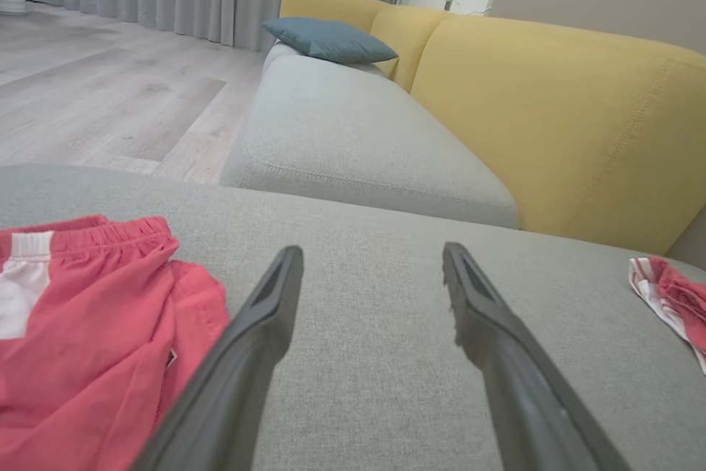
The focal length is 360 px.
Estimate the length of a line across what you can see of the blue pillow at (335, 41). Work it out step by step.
Actual span ≈ 65.1 cm
Opposite edges: (263, 24), (397, 56)
Span in the image = √((397 − 263)² + (56 − 24)²) = 138 px
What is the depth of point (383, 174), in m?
0.61
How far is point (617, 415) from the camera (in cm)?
24.1
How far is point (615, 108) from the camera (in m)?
0.59
